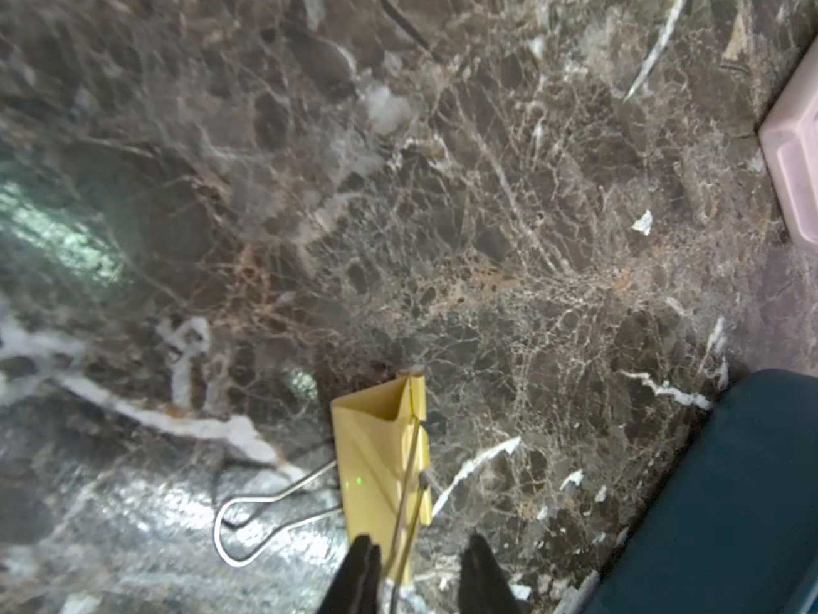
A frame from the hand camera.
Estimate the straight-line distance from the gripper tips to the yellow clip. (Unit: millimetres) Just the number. 32
